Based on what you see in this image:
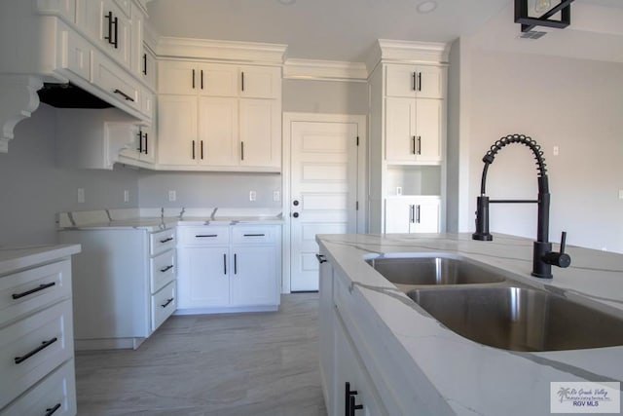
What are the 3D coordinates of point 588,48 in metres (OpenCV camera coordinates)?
(2.98, -1.72, 3.02)

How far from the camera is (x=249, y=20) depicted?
244 cm

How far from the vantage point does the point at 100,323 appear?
1.99m

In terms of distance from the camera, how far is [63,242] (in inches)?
74.2

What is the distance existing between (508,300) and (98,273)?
236 cm

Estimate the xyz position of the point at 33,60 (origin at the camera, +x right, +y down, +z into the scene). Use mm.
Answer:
(-1258, -665, 1270)

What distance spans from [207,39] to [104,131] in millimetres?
1384

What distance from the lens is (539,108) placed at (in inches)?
130

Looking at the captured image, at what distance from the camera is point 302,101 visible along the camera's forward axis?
323 cm

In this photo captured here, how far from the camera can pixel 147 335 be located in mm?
2047

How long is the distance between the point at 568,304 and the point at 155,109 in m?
3.20

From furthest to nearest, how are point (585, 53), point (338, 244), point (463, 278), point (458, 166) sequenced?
1. point (585, 53)
2. point (458, 166)
3. point (338, 244)
4. point (463, 278)

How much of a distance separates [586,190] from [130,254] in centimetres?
487

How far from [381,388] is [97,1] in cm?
222

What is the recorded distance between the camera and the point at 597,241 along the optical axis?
3439 mm

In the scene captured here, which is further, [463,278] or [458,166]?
[458,166]

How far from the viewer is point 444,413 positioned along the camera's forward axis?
0.32 m

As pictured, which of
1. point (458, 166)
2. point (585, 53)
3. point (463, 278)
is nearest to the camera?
point (463, 278)

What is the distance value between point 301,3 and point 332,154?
1.50 metres

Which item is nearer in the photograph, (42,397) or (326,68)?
(42,397)

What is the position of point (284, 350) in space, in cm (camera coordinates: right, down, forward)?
(-20, 104, 205)

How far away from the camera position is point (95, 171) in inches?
89.7

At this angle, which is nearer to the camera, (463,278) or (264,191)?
(463,278)
